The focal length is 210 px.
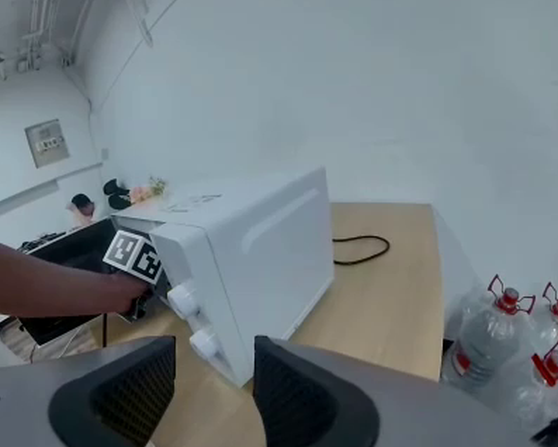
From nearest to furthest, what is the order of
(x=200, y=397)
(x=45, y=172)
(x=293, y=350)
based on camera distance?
(x=293, y=350)
(x=200, y=397)
(x=45, y=172)

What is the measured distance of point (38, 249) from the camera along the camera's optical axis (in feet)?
0.934

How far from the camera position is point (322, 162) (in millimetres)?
949

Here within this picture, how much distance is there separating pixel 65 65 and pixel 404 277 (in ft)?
12.051

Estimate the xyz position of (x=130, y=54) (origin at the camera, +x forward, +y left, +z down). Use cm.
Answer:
(118.1, 108.9, -142.5)

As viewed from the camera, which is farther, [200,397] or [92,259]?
[92,259]

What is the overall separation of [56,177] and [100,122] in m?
0.855

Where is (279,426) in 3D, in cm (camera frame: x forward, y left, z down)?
(7.7, -0.7, 9.3)

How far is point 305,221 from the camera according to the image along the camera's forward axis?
33.8 cm

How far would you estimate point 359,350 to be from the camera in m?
0.324

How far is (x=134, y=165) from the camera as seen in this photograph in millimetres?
1738

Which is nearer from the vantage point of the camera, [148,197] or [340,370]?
[340,370]

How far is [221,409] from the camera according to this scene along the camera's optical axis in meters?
0.236

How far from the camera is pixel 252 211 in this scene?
0.236 m

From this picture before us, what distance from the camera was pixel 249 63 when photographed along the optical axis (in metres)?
0.892

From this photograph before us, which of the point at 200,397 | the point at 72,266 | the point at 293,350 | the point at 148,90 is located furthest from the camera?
the point at 148,90

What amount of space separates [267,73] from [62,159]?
2.545 meters

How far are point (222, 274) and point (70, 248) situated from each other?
18.02 inches

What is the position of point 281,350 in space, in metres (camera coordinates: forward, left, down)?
(0.091, -0.004, 0.058)

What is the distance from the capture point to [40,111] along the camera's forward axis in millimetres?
1291

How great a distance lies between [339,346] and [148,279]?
346mm

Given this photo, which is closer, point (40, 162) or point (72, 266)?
point (72, 266)

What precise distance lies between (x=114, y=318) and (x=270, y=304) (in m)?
0.458
